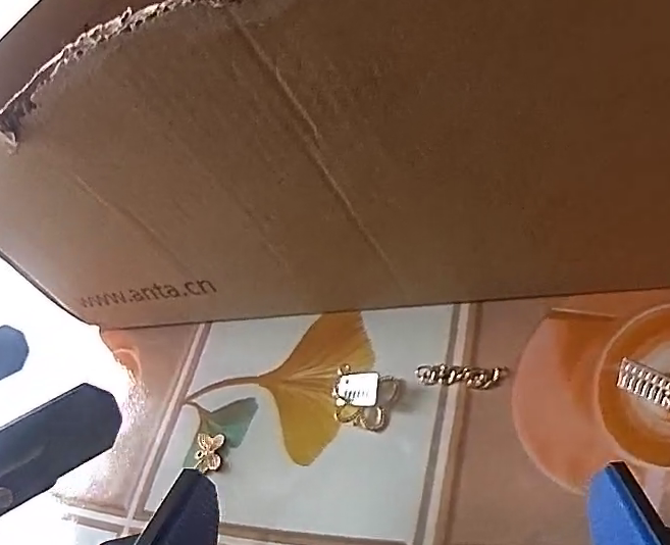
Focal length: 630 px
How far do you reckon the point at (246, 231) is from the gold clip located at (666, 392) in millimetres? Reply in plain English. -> 116 mm
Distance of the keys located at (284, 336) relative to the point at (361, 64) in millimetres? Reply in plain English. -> I don't see any keys in this image.
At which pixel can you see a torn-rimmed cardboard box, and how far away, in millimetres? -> (493, 111), 117 mm
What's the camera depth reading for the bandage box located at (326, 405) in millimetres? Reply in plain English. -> I don't see a bandage box.
